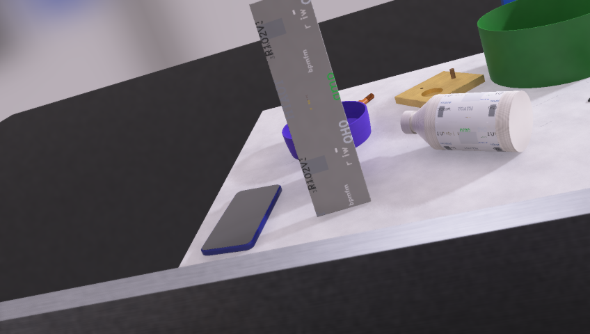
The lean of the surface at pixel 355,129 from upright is 3 degrees.
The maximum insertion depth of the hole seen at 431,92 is 0.7cm.
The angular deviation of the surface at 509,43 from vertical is 3 degrees.
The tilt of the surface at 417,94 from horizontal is 1 degree.
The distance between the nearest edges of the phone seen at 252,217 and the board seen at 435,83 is 26.3cm.
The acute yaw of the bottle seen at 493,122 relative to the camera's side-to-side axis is 40 degrees.
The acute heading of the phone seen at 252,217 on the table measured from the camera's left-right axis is 76 degrees.
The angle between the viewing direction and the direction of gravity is 67 degrees.
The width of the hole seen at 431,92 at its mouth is 3.3cm.
